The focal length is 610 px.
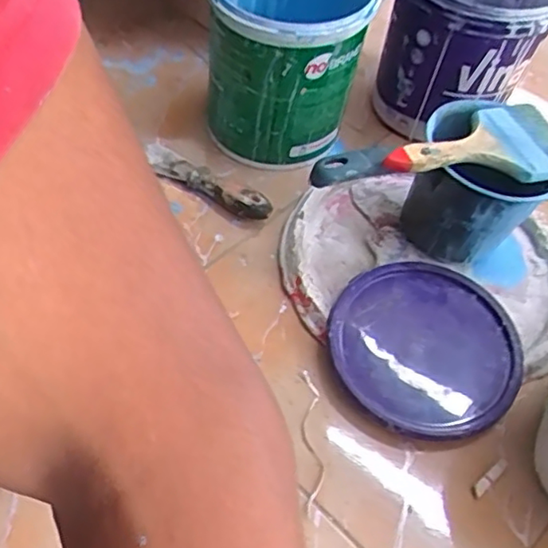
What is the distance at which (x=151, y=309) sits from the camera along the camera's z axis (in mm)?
142

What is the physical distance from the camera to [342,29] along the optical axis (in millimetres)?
634

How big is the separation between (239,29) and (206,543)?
1.988 ft

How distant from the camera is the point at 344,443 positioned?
0.576 meters

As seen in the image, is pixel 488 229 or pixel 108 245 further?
pixel 488 229

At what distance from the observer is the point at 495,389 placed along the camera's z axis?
597 millimetres

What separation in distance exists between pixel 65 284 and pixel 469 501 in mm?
519

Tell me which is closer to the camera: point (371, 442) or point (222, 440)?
point (222, 440)

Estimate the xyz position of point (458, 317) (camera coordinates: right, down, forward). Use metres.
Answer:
(0.182, 0.045, 0.635)

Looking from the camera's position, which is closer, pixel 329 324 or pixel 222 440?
pixel 222 440

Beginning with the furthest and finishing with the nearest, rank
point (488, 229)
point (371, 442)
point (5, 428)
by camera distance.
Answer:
point (488, 229), point (371, 442), point (5, 428)

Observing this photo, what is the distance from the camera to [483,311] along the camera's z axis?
63.7 cm

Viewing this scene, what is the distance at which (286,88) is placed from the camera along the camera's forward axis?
67.7cm

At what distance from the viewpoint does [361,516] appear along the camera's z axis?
20.99 inches

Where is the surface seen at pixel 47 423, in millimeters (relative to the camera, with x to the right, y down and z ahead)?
(-49, 33, 126)

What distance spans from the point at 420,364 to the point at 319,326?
103 millimetres

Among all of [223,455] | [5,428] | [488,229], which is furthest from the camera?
[488,229]

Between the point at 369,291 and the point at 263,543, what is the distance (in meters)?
0.501

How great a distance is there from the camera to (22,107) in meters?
0.119

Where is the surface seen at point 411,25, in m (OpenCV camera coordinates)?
(0.154, -0.283, 0.742)

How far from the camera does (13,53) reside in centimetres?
11.8

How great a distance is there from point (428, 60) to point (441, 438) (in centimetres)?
42.0

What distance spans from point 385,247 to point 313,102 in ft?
0.597
